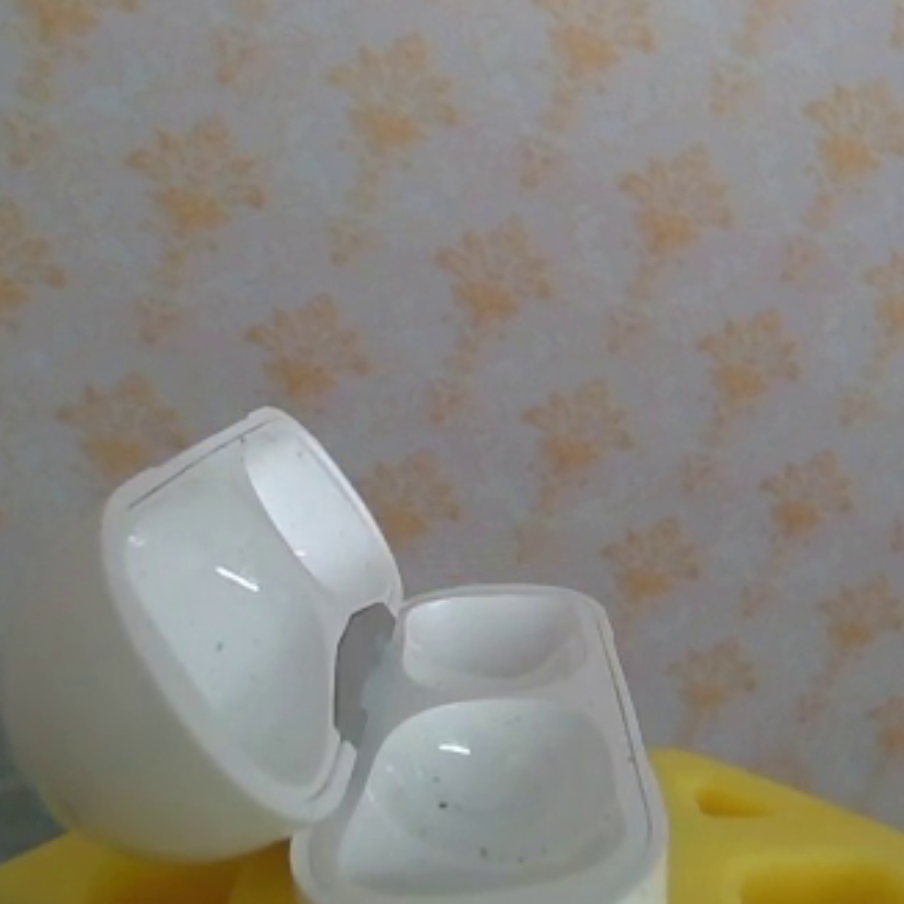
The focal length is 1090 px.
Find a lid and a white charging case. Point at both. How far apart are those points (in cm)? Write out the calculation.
Lid: at (205, 648), depth ~ 6.5 cm
White charging case: at (482, 841), depth ~ 6.5 cm
Difference across the image ~ 2.0 cm
Depth difference = 6.5 - 6.5 = 0.0 cm
Straight-line distance = sqrt(difference across the image**2 + depth difference**2) = sqrt(2.0**2 + 0.0**2) = 2.0 cm
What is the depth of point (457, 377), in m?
0.535
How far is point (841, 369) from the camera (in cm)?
57.4
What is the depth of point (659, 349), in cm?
55.0
